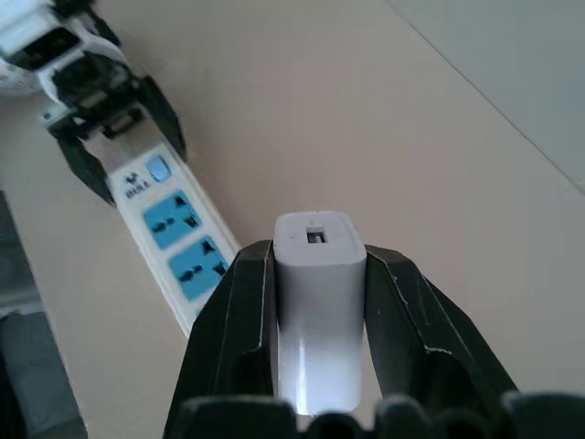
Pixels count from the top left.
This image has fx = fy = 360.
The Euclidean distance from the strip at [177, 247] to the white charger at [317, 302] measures 17.1 cm.
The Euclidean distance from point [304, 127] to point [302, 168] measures 3.7 cm.
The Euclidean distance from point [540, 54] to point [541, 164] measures 10.6 cm.
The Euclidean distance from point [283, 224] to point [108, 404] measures 22.6 cm.
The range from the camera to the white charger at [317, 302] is 8.6 cm.
